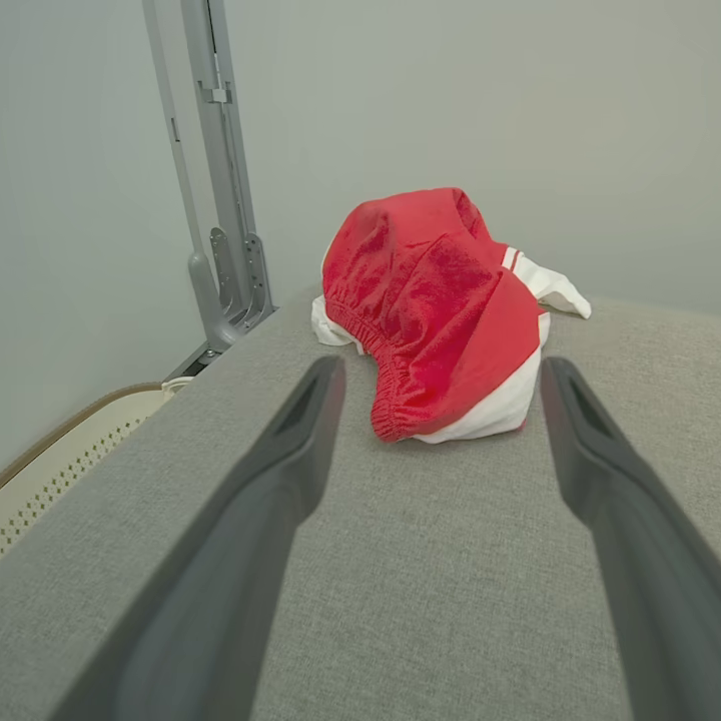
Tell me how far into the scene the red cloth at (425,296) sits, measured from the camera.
The camera is 32.0 centimeters from the red cloth at (425,296).
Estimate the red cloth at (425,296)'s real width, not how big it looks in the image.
12.4 centimeters or so.
